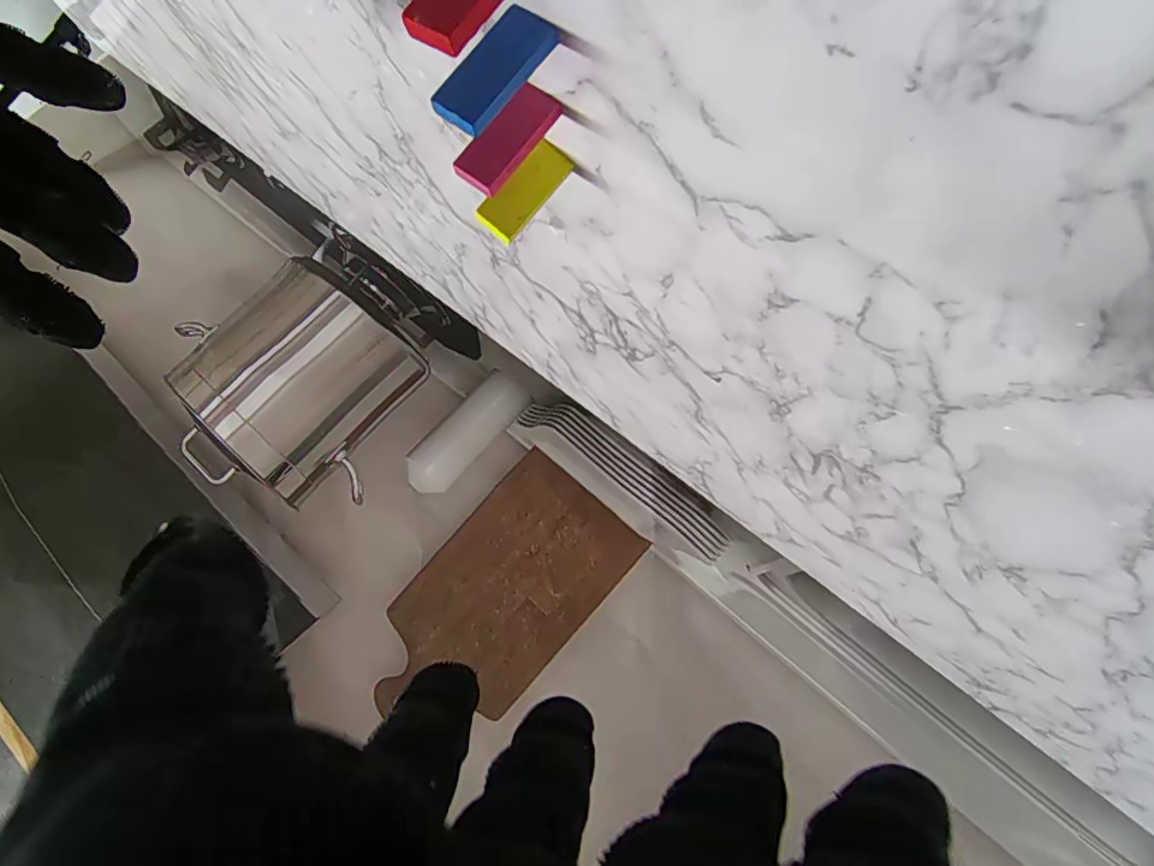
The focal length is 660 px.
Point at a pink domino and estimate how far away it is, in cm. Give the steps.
Pixel: (504, 142)
Edges: (469, 182), (546, 94)
Size in the image = √((546 - 469)² + (182 - 94)²) = 117 px
Real size ≈ 4.5 cm
Distance from the camera = focal length · real size / size in the image = 660 · 4.5 / 117 = 25.4 cm
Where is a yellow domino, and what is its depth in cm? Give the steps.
Pixel: (498, 214)
Edges: (490, 230), (558, 151)
Size in the image = √((558 - 490)² + (230 - 151)²) = 104 px
Real size ≈ 4.5 cm
Distance from the camera = focal length · real size / size in the image = 660 · 4.5 / 104 = 28.6 cm
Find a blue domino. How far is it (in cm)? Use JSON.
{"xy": [471, 98], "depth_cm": 21.4}
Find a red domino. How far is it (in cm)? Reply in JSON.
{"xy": [450, 34], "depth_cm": 18.1}
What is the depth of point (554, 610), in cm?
66.3
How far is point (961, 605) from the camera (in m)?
0.394
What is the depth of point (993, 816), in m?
0.554
